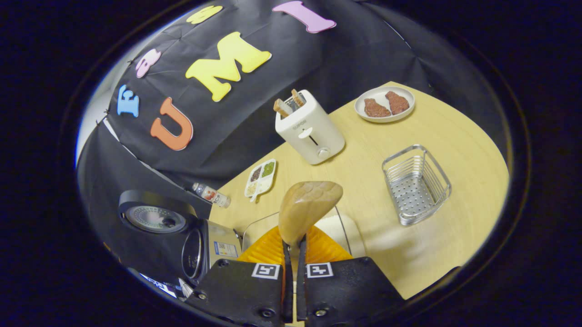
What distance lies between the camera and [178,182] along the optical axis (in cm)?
91.6

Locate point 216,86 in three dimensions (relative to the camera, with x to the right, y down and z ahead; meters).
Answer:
(-0.377, -0.451, 0.559)

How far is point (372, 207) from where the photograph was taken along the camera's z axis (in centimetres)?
24.7

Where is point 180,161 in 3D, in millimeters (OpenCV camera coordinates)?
(-768, -40, 799)

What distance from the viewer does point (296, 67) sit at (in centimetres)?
52.8

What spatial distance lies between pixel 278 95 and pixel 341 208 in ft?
1.996

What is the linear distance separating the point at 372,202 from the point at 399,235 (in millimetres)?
100

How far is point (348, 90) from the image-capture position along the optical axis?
60.0 cm

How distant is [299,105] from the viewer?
374mm

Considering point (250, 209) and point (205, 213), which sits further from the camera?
point (205, 213)

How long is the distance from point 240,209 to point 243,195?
7.7 cm

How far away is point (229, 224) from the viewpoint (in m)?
0.534

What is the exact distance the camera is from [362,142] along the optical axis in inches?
14.50

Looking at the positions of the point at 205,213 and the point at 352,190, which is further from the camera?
the point at 205,213

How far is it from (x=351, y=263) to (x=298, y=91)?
71.9 centimetres

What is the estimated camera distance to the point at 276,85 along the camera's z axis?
23.09 inches

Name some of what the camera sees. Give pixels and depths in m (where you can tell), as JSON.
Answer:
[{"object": "wooden spoon", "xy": [307, 209], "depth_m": 0.083}, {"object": "little bottle", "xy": [211, 194], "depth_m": 0.578}, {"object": "plate", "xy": [384, 105], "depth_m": 0.374}, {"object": "wooden table", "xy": [454, 149]}, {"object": "wire chopstick holder", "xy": [416, 184]}, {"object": "rice cooker", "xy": [200, 247], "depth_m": 0.242}]

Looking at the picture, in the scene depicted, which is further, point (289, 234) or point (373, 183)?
point (373, 183)
